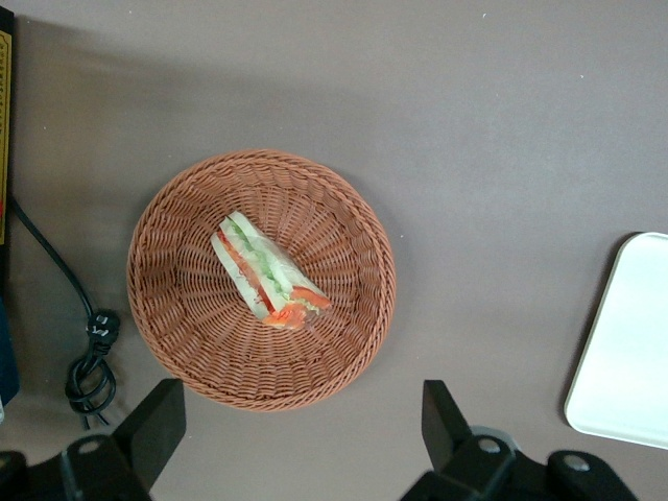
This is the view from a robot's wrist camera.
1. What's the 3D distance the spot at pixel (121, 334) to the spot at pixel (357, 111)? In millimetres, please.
Estimated: 399 mm.
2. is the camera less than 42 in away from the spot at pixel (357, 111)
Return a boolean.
true
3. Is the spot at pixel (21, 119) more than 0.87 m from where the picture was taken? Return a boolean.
false
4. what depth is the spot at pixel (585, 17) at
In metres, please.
Looks like 0.433 m.
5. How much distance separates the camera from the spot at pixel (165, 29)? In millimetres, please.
About 443 mm from the camera.
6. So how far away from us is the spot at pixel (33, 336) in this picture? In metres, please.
0.514 m or so.
